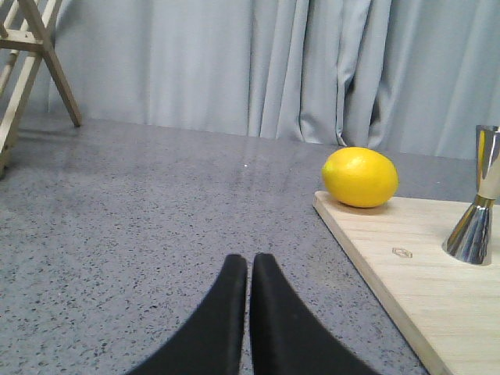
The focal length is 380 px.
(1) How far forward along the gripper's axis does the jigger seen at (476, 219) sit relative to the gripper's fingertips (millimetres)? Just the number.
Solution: 201
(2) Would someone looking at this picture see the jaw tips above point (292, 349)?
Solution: yes
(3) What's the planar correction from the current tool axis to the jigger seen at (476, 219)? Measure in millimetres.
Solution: right: 200; down: 86
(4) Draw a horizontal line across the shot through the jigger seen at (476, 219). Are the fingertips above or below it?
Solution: below
